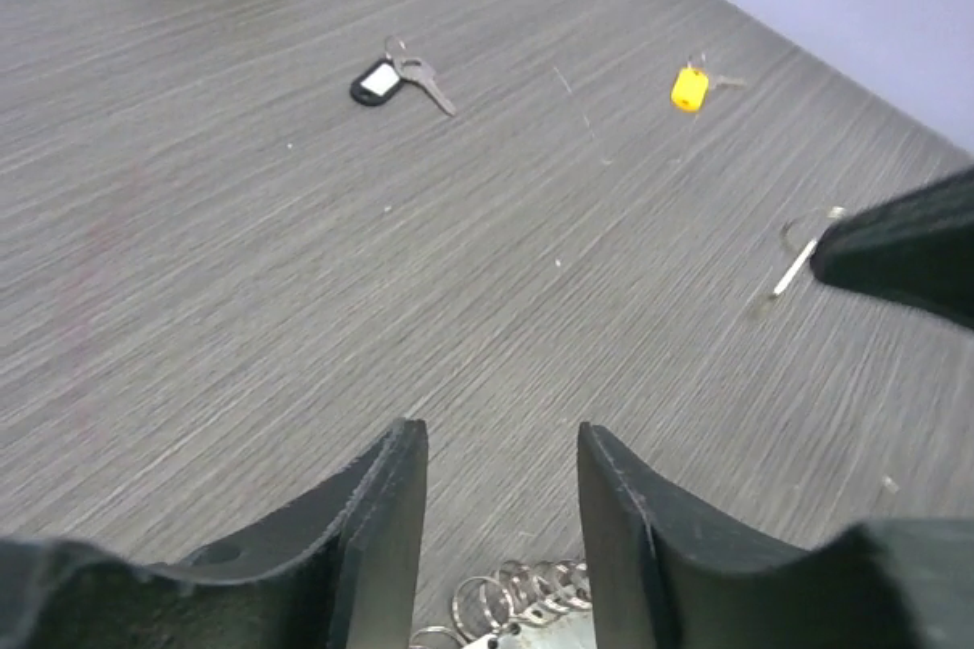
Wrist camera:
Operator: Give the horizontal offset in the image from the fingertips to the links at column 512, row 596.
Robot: Right 0.2 cm.
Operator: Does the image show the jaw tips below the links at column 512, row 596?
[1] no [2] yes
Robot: [1] no
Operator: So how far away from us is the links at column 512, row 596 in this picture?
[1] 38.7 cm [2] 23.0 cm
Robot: [2] 23.0 cm
